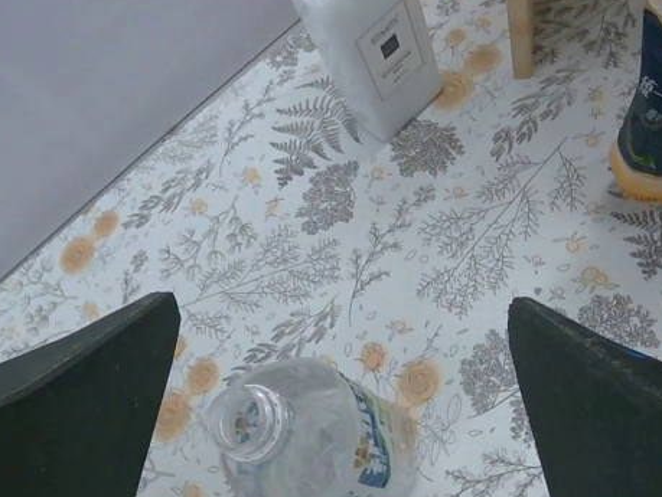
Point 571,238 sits 40.1 cm from the camera.
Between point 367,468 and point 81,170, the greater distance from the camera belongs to point 81,170.
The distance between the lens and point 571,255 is 39.6 cm.
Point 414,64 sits 43.8 cm from the camera.
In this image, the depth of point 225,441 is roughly 23.3 cm.
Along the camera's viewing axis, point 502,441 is 36.7 cm out.
